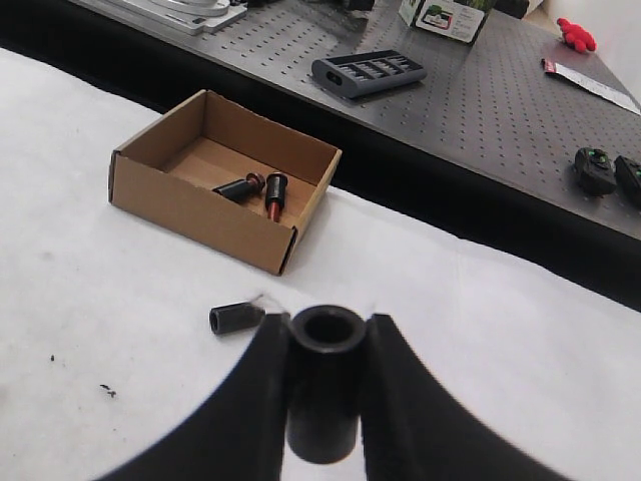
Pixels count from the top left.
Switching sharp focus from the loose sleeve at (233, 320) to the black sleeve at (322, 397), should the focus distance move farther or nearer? nearer
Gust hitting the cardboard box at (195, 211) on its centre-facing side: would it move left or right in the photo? left
